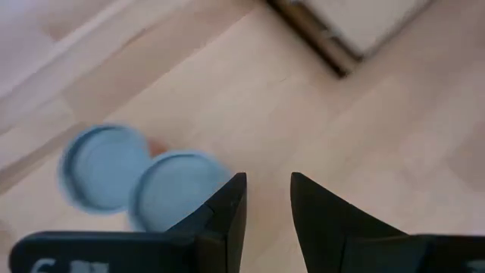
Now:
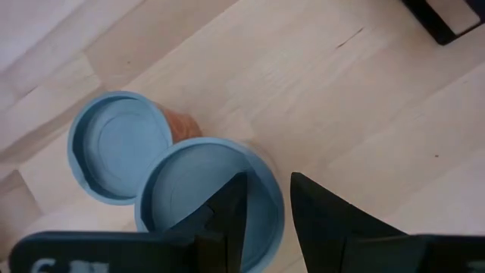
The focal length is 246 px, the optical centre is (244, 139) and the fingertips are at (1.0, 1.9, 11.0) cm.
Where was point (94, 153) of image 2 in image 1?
[80, 176]
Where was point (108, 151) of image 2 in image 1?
[94, 172]
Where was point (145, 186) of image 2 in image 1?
[132, 195]
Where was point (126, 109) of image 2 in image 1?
[108, 138]
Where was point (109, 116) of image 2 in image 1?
[93, 145]
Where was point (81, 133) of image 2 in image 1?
[70, 160]
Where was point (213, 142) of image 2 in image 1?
[187, 153]
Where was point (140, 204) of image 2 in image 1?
[129, 210]
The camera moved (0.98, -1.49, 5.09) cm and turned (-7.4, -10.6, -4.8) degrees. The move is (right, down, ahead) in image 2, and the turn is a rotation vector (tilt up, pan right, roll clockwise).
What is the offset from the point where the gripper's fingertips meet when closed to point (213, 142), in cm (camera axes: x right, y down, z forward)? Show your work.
In image 1: (187, 153)
Lens distortion: small
Corrected for the turn = (187, 153) rotated by (7.4, 10.6, 4.8) degrees = (234, 118)
Disparity in y = 118 - 142 = -24 px
Pixels from centre = 118 - 139 = -21 px
Depth = (focal length · move down - pixels from centre · move ahead) / disparity = (246 · (-1.49) - (-21) · 5.09) / (-24) = (-366.54 - (-106.89)) / (-24) = -259.65 / (-24) = 10.8 cm
Right of the camera = (x - centre x) · depth / focal length = (213 - 244) · 10.8 / 246 = -1.4 cm
Down from the camera = (y - centre y) · depth / focal length = (142 - 139) · 10.8 / 246 = 0.1 cm
Offset = (right, down, depth) - fingertips = (-1.4, 0.1, 10.8) - (1.0, 1.9, 11.0) = (-2.4, -1.8, -0.2) cm
Would closing now pinch that exact spot? maybe
